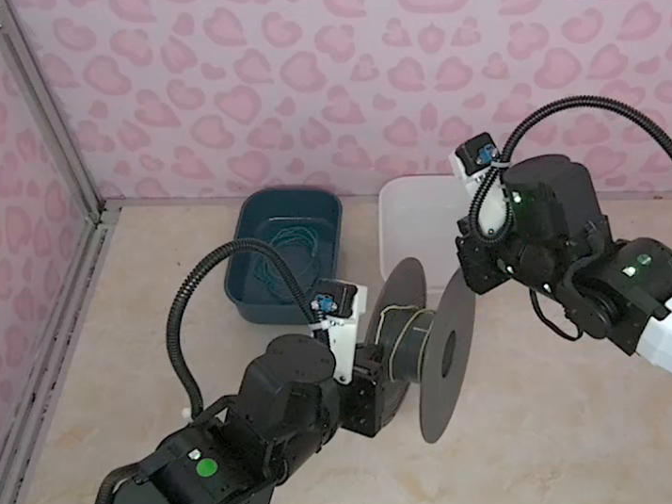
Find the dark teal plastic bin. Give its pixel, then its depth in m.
(270, 272), 1.092 m
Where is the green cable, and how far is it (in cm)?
(264, 274), 111.0 cm
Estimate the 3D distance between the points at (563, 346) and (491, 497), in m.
0.263
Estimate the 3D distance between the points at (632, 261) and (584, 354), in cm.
52.5
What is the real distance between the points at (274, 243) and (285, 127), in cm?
19.1
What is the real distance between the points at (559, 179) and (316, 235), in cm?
62.1
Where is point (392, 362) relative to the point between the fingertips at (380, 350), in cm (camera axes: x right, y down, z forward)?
1.3, 1.5, 2.2
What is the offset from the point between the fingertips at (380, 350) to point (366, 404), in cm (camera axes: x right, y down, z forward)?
-1.1, 3.7, -10.0
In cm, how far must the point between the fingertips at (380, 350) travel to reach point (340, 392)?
11.7
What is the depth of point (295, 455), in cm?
57.8
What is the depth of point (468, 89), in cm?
110.0
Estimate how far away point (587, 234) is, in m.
0.573
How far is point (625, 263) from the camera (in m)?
0.551
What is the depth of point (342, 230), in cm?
114.1
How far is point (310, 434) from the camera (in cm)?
59.9
